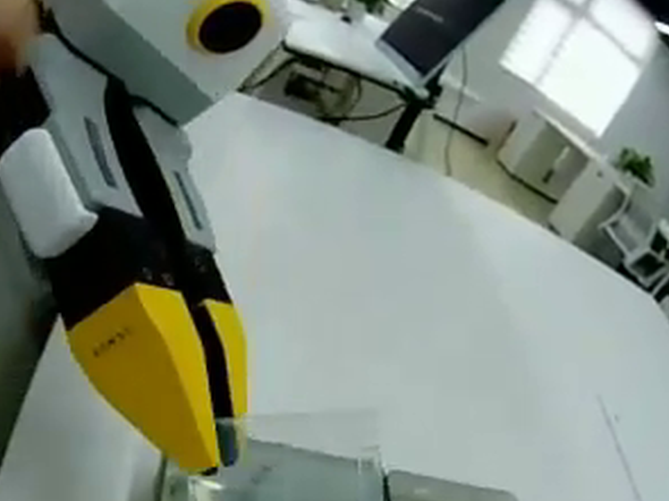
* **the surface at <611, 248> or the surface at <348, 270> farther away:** The surface at <611, 248>
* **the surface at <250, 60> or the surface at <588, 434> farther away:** The surface at <588, 434>
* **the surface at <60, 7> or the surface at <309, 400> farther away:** The surface at <309, 400>
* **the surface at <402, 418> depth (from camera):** 0.337 m
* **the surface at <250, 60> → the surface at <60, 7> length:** 0.072 m
